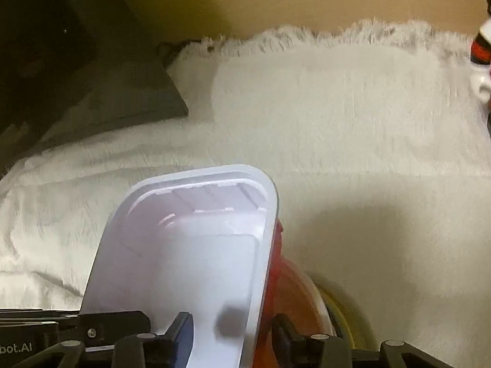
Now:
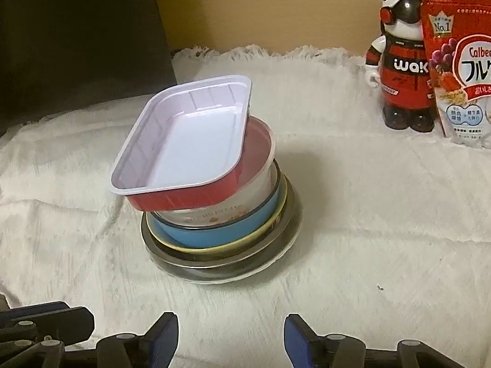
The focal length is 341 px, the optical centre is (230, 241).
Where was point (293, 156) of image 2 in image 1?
[367, 213]
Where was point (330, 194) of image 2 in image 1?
[420, 299]
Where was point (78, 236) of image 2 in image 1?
hidden
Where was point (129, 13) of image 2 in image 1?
[85, 23]
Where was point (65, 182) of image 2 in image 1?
[72, 255]
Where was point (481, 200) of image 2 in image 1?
out of view
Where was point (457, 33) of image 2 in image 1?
out of view
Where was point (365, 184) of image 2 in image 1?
[470, 278]
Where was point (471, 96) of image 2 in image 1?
out of view
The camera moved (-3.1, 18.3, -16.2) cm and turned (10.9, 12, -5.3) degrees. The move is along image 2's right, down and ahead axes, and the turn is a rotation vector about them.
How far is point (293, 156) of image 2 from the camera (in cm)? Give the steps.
In image 1: (367, 213)
Lens distortion: too large to triangulate
Estimated depth ~ 50.9 cm
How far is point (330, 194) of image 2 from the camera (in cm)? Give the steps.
In image 1: (420, 299)
Lens distortion: too large to triangulate
Estimated depth ~ 44.7 cm
